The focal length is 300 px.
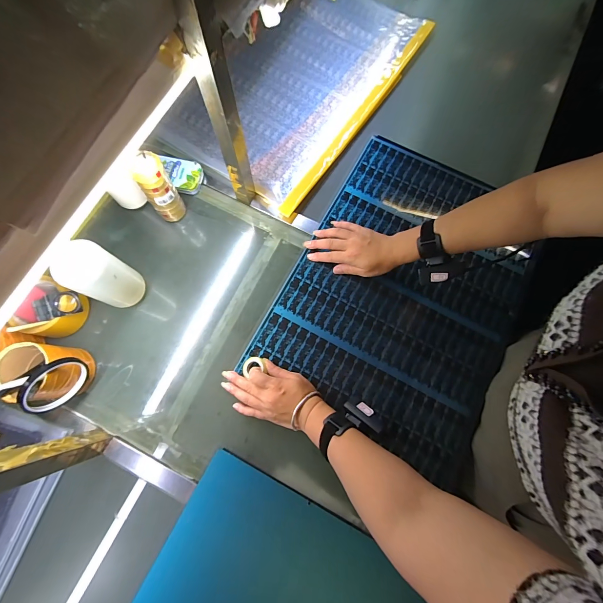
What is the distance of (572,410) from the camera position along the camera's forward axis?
22.4 cm

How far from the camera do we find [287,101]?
687 mm

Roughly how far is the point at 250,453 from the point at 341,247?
0.389 metres

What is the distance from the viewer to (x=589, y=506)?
177 mm

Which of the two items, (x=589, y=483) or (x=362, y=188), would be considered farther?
(x=362, y=188)

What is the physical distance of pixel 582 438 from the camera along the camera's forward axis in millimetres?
206

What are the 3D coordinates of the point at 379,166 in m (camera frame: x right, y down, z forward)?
(0.167, -0.291, 0.649)

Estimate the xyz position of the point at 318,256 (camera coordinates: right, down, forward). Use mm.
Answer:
(32, -86, 574)

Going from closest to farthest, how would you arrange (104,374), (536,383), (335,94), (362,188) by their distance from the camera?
(536,383) → (104,374) → (362,188) → (335,94)

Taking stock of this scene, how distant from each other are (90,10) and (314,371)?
531 mm

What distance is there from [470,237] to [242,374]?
0.415m

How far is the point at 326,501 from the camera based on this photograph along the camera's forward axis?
1.577ft

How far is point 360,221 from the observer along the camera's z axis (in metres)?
0.610

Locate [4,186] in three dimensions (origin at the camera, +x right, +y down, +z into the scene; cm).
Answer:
(-24.8, -9.6, 25.2)

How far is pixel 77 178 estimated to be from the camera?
0.280 m

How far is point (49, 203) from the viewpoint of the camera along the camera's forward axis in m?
0.264

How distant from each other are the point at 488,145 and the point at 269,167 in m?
0.624

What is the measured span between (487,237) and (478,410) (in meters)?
0.293

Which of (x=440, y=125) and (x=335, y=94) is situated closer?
(x=335, y=94)

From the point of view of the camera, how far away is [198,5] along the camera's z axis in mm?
291

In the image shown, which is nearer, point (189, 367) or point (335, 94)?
point (189, 367)

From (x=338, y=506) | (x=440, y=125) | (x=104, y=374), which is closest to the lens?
(x=338, y=506)

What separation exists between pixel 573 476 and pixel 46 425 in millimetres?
674
